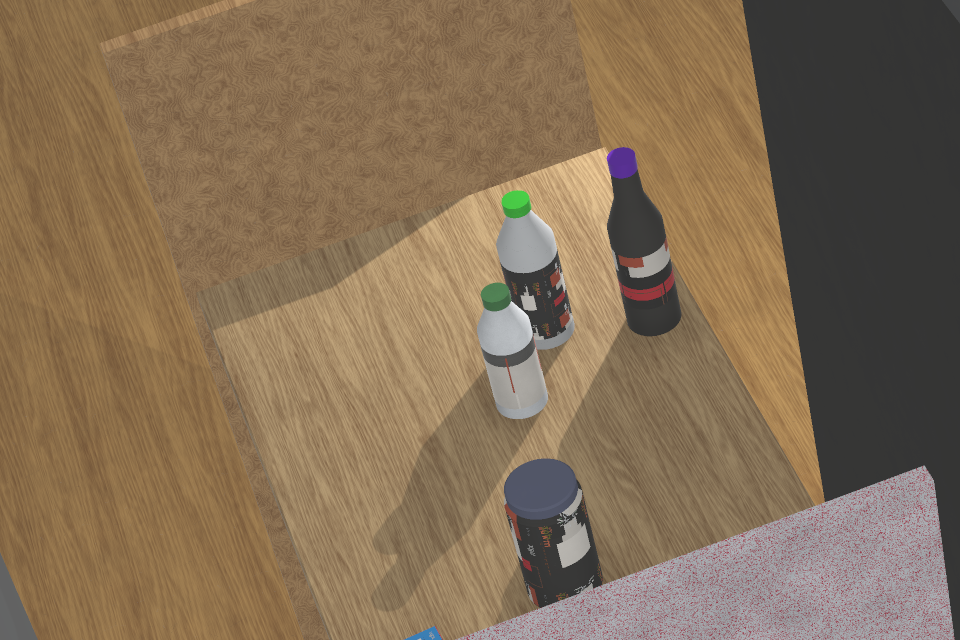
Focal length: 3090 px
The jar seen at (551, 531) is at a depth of 2.99 meters.
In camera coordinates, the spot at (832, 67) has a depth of 3.24 meters.
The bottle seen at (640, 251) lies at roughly 3.26 meters from the camera.
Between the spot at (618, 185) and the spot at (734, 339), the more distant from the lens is the spot at (734, 339).
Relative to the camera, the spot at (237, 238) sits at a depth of 3.60 meters.
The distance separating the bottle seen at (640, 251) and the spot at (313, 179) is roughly 0.49 meters.
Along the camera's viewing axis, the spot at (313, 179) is 3.59 meters out.
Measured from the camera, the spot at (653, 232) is 3.26 meters away.
